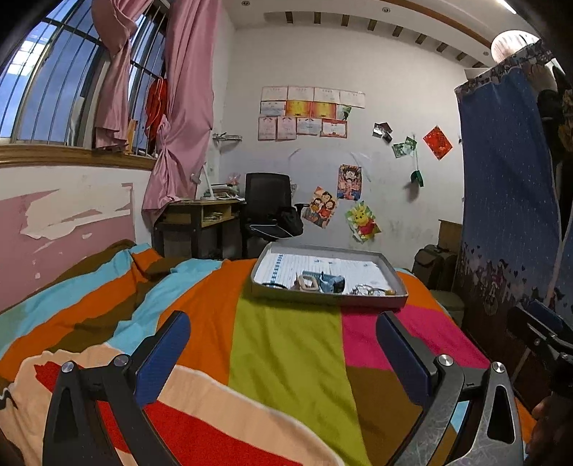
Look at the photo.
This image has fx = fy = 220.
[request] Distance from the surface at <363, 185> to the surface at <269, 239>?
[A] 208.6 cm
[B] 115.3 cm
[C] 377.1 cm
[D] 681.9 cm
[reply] B
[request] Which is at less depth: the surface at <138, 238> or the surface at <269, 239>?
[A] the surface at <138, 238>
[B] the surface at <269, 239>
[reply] A
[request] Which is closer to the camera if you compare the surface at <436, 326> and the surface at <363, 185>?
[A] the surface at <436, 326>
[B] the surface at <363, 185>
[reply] A
